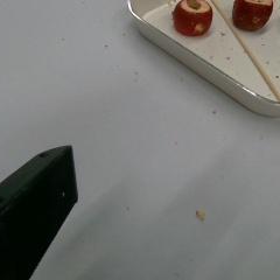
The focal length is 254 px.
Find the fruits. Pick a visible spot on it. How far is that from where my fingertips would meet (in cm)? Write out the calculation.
Where the fingertips would meet: pixel (186, 154), depth ≈ 11.2 cm
Fruits: pixel (193, 15), depth ≈ 17.7 cm
Forward = object depth − fingertip depth = 17.7 − 11.2 = 6.5 cm
Right of the fingertips ≈ 1.1 cm
Down from the fingertips ≈ -9.4 cm
Straight-line distance = √(forward² + right² + down²) = √(6.5² + 1.1² + (-9.4)²) = 11.5 cm
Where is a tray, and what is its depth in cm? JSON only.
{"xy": [243, 90], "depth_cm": 14.4}
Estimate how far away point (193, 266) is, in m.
0.108
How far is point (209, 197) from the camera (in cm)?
12.5
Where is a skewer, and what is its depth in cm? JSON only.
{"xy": [250, 54], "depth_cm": 18.5}
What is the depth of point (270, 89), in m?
0.166
